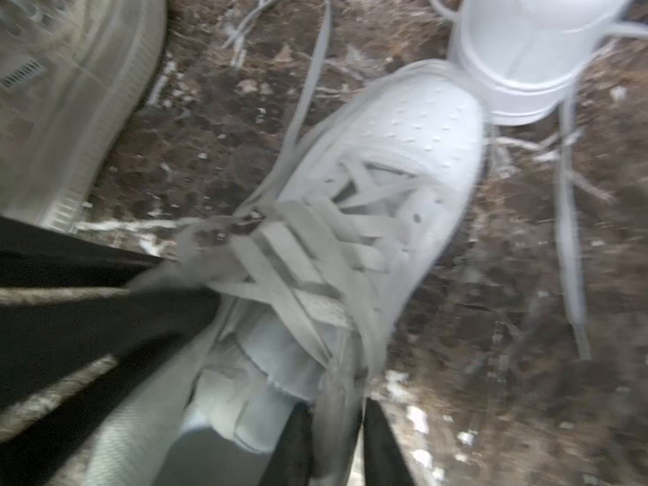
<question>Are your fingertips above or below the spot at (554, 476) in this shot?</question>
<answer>Above.</answer>
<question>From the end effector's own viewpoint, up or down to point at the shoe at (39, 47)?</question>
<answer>Up.</answer>
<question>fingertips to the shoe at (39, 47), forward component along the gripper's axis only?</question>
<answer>0.148 metres.</answer>
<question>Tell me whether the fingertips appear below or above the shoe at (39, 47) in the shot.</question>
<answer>Below.</answer>
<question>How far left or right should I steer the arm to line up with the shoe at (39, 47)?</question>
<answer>Left 0.182 metres.</answer>
